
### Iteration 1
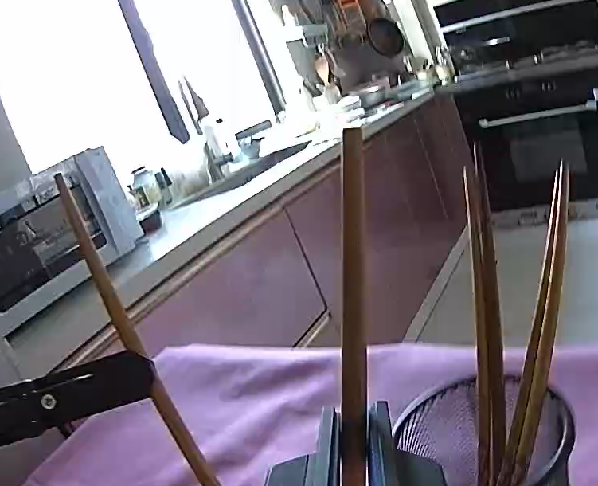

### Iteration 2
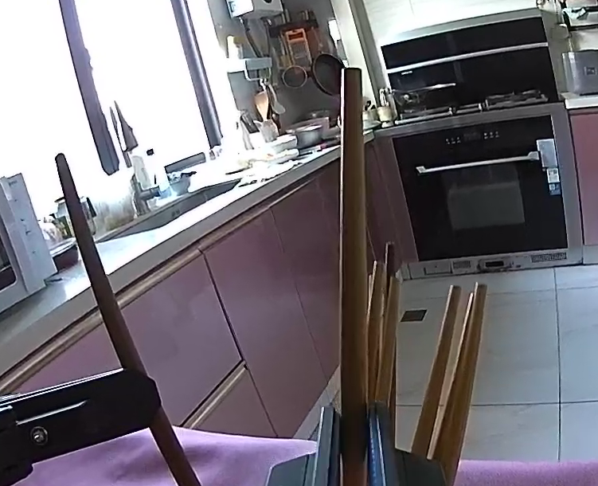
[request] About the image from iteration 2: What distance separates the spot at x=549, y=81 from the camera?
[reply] 2.1 m
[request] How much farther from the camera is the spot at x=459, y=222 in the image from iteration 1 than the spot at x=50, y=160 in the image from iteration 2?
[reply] 0.8 m
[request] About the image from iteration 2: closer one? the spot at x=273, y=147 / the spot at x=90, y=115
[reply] the spot at x=90, y=115
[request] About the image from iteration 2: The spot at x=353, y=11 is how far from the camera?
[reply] 2.5 m
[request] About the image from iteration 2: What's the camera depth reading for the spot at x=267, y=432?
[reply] 1.2 m
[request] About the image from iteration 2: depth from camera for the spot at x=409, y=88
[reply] 2.5 m
